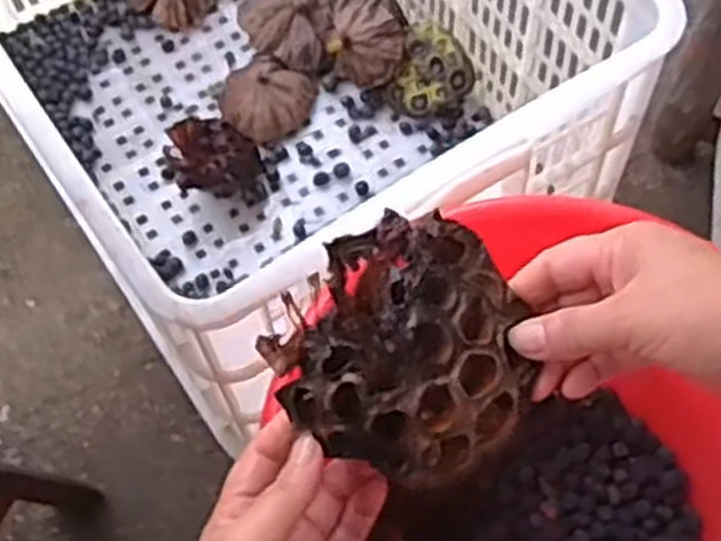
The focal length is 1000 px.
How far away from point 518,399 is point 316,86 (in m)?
0.61

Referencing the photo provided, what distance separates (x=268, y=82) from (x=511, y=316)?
1.912ft

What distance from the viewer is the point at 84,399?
88.1 centimetres

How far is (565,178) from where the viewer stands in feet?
2.46

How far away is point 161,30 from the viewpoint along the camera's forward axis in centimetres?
103.2

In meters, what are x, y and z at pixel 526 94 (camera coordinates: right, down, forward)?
(0.152, -0.161, 0.909)

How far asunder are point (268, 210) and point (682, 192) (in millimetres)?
395

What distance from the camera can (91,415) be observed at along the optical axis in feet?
2.86

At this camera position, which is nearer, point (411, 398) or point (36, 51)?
point (411, 398)

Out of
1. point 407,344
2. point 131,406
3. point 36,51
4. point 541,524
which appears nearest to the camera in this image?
point 407,344

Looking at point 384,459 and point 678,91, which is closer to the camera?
point 384,459

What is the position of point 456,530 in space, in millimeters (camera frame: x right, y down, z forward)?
(72, 194, 742)

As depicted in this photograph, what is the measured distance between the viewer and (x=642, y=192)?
95.4 cm

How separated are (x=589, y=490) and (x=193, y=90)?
0.55 metres

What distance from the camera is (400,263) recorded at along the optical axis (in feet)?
1.42

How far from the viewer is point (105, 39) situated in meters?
1.03

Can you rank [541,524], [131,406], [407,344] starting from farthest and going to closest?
1. [131,406]
2. [541,524]
3. [407,344]

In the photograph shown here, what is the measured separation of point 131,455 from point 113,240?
0.30 meters

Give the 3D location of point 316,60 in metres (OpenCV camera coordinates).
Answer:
(-0.043, -0.206, 0.982)

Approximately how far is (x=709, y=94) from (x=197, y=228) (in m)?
0.48

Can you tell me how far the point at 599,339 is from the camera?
40.8 centimetres

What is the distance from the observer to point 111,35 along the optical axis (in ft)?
3.40
